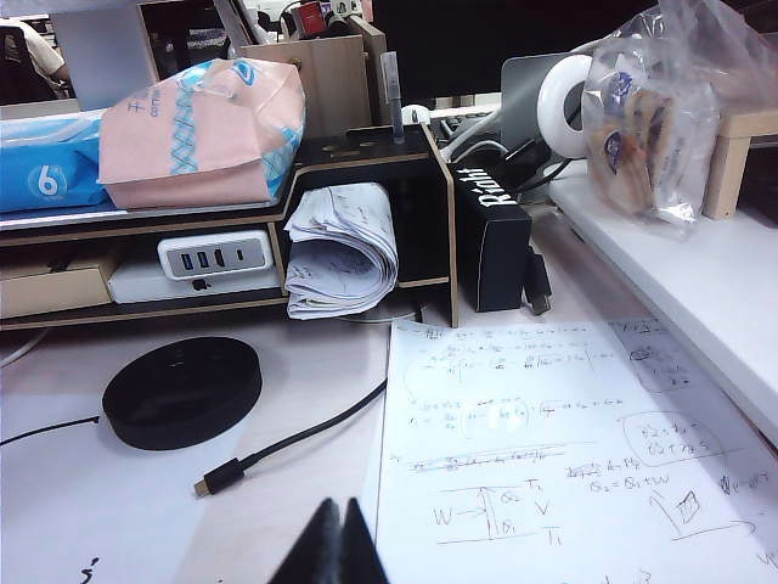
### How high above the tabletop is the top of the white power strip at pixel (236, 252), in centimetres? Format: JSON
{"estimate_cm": 9.1}

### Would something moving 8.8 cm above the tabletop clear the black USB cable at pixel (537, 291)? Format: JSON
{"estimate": true}

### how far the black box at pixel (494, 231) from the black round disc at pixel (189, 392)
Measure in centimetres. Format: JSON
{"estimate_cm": 24.8}

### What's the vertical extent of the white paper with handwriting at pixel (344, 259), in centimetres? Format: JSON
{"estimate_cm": 10.9}

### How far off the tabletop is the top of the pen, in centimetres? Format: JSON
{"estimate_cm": 18.4}

